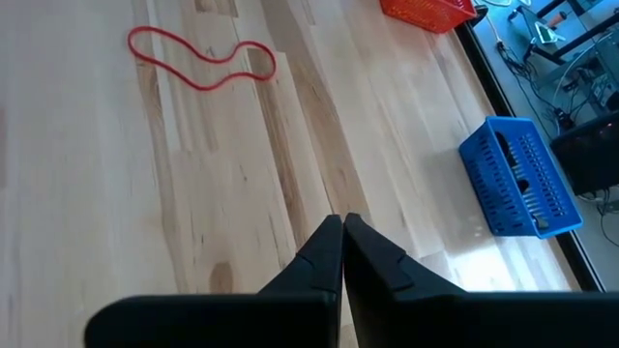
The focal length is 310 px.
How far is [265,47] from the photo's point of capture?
332 millimetres

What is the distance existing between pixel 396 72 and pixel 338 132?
0.514 ft

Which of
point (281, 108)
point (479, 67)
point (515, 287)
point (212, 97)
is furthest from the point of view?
point (479, 67)

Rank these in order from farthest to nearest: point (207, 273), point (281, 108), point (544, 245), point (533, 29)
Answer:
point (533, 29), point (544, 245), point (281, 108), point (207, 273)

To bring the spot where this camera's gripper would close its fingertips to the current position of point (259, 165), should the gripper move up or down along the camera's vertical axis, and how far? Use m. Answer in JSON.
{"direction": "up", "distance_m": 0.026}

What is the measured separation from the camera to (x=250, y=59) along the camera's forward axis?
319 millimetres

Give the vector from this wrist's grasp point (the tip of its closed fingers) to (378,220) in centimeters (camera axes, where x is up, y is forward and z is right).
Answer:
(-2.9, 20.7, 5.3)

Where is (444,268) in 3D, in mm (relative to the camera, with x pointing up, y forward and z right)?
(-100, 332, 137)

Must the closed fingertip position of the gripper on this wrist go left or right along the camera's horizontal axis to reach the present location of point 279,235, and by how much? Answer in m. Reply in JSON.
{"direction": "left", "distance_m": 0.041}

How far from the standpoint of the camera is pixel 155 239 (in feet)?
0.72

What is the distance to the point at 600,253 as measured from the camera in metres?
2.23

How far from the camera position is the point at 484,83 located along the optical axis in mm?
522

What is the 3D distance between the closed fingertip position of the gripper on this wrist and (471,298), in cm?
7.4

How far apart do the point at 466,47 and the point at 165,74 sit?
49.8 centimetres

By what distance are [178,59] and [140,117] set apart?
7.0cm

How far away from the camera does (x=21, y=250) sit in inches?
7.24

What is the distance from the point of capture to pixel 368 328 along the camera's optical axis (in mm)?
71

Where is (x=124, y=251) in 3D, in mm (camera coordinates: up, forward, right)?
(-52, 207, -127)

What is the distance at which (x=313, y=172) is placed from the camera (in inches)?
11.88

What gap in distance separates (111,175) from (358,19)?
0.36 metres

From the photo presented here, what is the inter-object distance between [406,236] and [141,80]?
28.5 centimetres

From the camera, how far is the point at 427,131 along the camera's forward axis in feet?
1.34

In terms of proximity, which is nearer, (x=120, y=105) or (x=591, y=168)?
(x=120, y=105)

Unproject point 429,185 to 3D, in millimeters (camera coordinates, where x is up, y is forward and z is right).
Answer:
(-13, 371, 136)

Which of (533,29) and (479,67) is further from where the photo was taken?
(533,29)

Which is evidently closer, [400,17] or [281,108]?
[281,108]

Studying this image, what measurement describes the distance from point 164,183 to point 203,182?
2.8 cm
